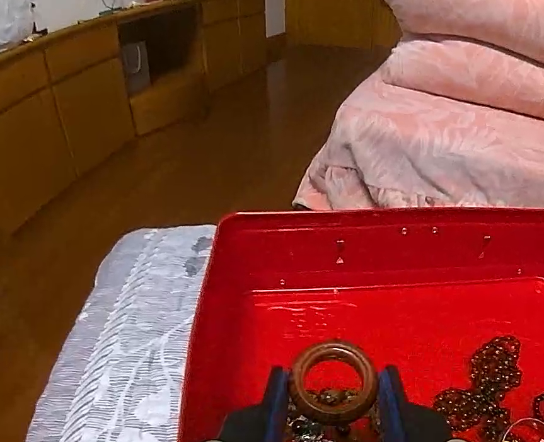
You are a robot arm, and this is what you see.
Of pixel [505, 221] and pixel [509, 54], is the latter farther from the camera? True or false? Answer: true
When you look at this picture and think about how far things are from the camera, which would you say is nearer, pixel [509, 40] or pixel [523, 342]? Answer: pixel [523, 342]
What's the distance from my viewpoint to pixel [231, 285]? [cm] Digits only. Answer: 23.2
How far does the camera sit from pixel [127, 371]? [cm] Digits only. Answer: 22.3
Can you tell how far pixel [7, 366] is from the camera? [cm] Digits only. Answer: 83.7
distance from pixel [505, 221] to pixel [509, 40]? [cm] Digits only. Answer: 63.4
